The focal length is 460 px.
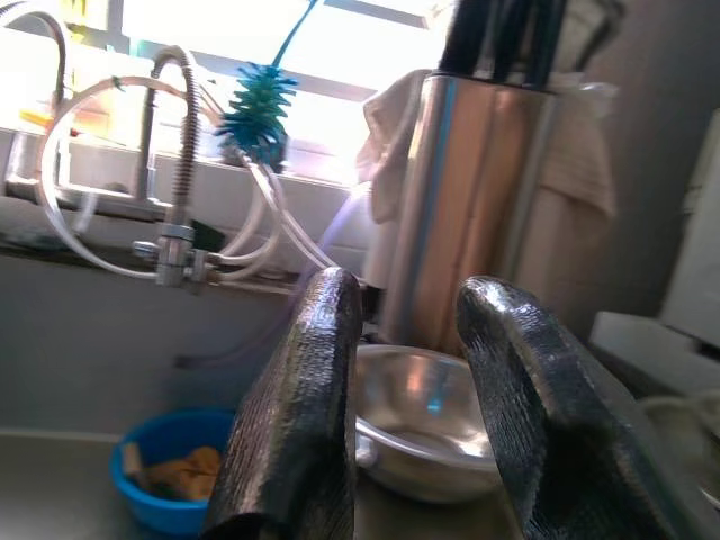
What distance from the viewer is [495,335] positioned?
77 millimetres

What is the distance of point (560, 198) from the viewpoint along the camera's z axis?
48.9 cm

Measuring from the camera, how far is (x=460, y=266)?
0.372 m

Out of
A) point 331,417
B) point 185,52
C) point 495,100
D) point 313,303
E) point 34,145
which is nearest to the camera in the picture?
point 331,417

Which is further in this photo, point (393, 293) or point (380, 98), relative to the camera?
point (380, 98)

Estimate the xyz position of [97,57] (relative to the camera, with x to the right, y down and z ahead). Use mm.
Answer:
(-306, -239, 529)

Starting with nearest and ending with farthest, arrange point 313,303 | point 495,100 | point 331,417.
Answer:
point 331,417, point 313,303, point 495,100

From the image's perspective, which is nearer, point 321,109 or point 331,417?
point 331,417

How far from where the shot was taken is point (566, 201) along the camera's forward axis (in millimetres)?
495

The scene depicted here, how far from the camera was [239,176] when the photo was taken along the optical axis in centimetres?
57.7

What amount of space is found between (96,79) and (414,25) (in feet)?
1.326

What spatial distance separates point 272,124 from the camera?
40.6cm

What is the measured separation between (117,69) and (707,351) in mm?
722

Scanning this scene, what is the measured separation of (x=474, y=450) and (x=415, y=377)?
0.059 m

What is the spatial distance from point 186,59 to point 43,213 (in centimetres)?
25.9

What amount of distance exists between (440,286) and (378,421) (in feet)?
0.445

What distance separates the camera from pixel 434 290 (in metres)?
0.375

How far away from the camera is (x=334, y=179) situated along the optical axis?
59.0 cm

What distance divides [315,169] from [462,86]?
283mm

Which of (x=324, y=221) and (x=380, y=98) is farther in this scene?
(x=324, y=221)

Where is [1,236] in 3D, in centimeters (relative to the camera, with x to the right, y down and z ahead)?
(-40.2, -2.8, 50.7)

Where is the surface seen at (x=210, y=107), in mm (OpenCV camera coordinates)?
(-138, -145, 423)

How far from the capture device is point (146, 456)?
0.506 meters
